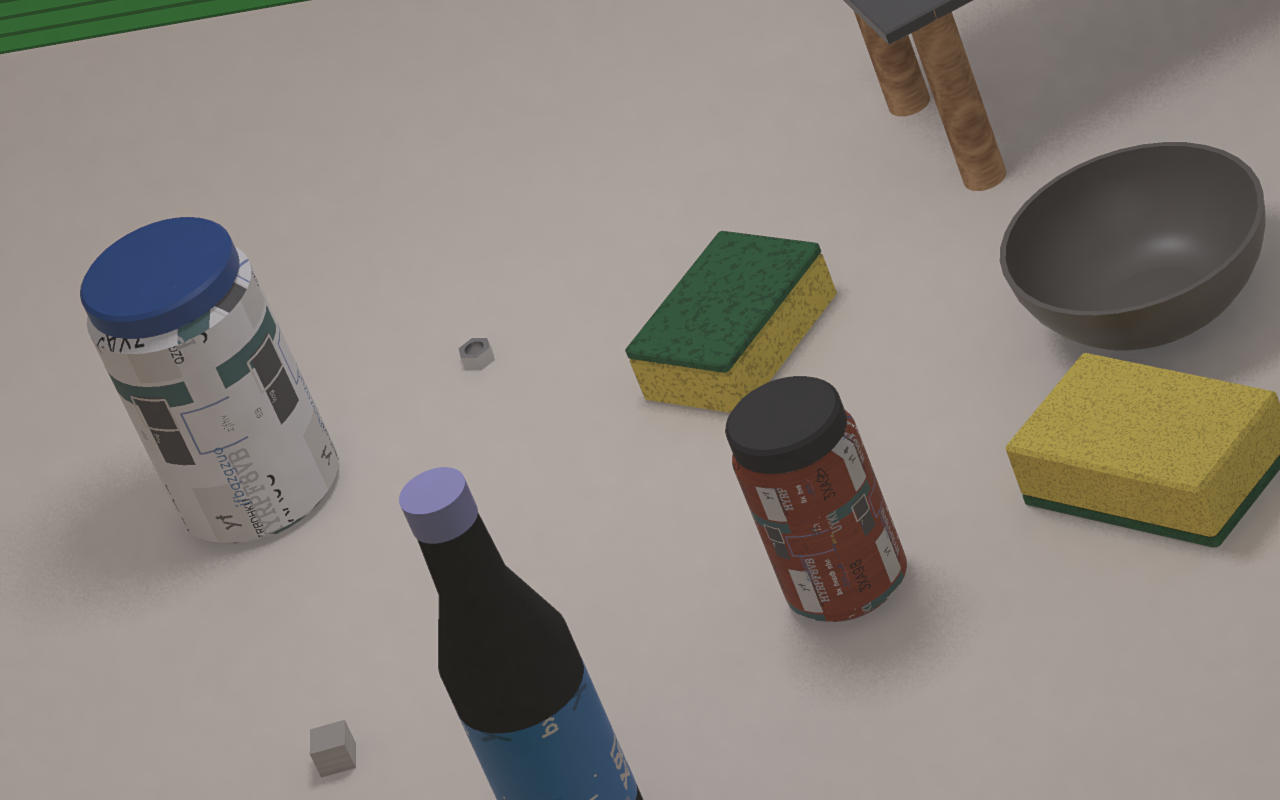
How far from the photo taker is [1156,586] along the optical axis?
7.648ft

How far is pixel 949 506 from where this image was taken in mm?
2423

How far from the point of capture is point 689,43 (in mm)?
2806

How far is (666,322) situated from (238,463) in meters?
0.23

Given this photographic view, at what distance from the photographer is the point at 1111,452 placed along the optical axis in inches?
92.74

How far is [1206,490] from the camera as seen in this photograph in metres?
2.32

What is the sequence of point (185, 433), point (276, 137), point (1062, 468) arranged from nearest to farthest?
1. point (1062, 468)
2. point (185, 433)
3. point (276, 137)

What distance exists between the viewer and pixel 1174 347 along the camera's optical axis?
8.079 ft

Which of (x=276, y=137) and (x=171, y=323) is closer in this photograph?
(x=171, y=323)

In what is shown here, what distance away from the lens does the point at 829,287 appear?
2574 millimetres

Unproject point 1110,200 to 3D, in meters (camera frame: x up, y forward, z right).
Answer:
(0.099, 2.521, 0.234)

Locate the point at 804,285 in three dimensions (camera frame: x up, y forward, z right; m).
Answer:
(0.058, 2.555, 0.083)

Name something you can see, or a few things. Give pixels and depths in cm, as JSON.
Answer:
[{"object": "sponge", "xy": [731, 320], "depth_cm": 253.5}, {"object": "bottle", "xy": [510, 660], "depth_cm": 219.4}]

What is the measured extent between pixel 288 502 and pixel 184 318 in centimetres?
12.5

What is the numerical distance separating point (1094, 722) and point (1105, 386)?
0.19m

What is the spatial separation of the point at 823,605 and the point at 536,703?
8.39 inches

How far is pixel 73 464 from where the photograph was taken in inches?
105.55

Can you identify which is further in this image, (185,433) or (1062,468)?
(185,433)
